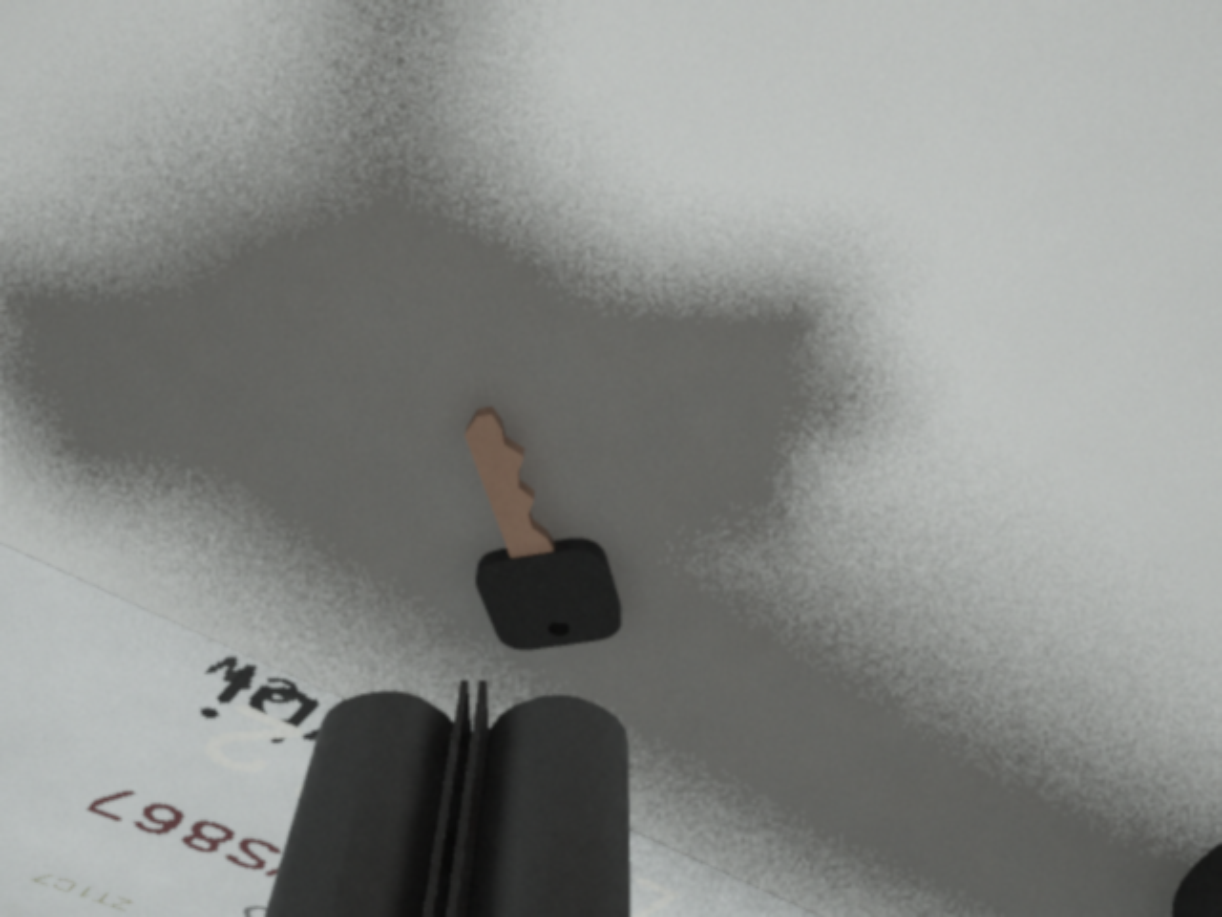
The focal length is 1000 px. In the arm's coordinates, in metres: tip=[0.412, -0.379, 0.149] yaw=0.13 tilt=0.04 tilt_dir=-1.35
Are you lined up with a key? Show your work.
Key: at (535, 560)
Spot straight below the gripper: (526, 361)
Offset right in the image ≈ 0.000 m
Offset up in the image ≈ -0.038 m
Image right, in the arm's axes = (cos(yaw), sin(yaw)) = (cos(0.13), sin(0.13)) = (0.992, 0.130)
Image up, in the arm's axes = (-sin(yaw), cos(yaw)) = (-0.130, 0.992)
Move = offset right · image right + offset up · image up = 0.000 · (0.992, 0.130) + (-0.038) · (-0.130, 0.992) = (0.005, -0.038) m
Goal = tip + move = (0.412, -0.379) + (0.005, -0.038) = (0.417, -0.417) m
Distance to move = √(0.005² + (-0.038)²) = 0.038 m
Lined up (within 0.02 m)? 0.038 ≥ 0.02, so no
